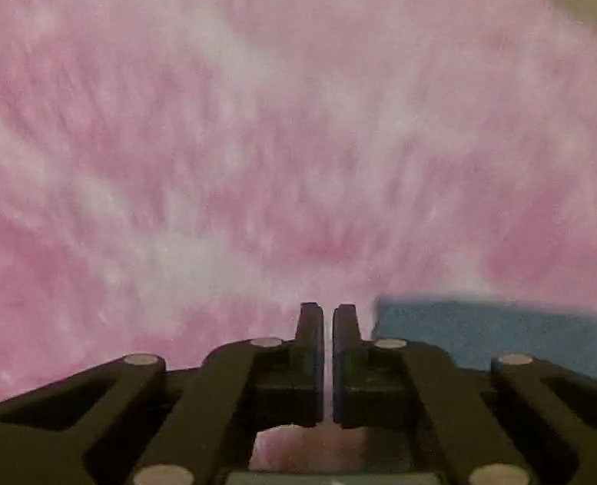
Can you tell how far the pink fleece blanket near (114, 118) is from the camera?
230 millimetres
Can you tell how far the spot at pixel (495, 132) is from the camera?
327 millimetres
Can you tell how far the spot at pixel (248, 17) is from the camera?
313 millimetres
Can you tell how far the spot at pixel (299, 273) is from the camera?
213 millimetres
